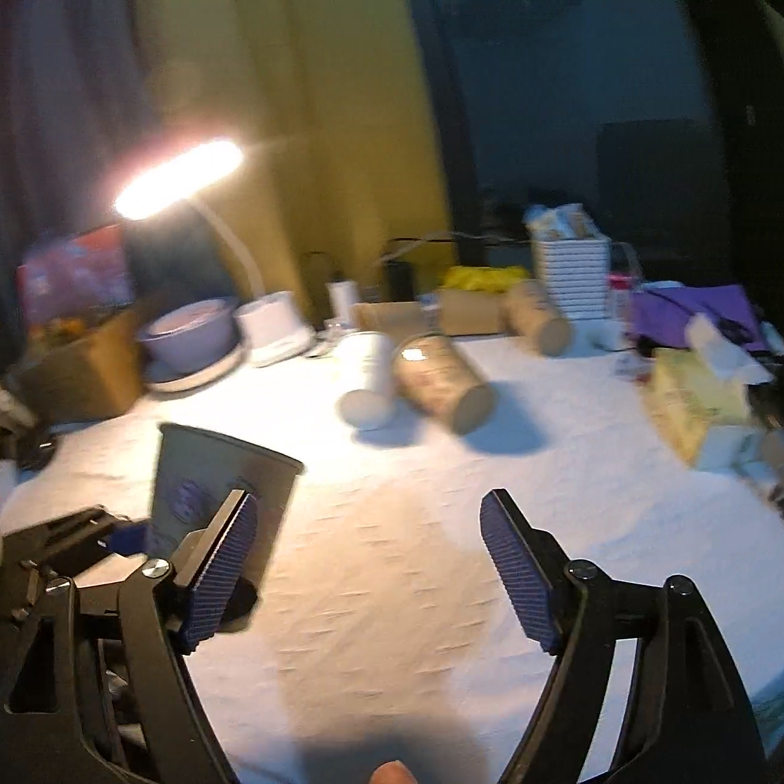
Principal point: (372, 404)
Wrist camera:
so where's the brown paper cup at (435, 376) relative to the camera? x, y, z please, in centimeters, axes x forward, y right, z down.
[31.3, 5.7, -1.6]
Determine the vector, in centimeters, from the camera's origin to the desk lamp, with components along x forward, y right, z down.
[55.3, -14.3, -10.0]
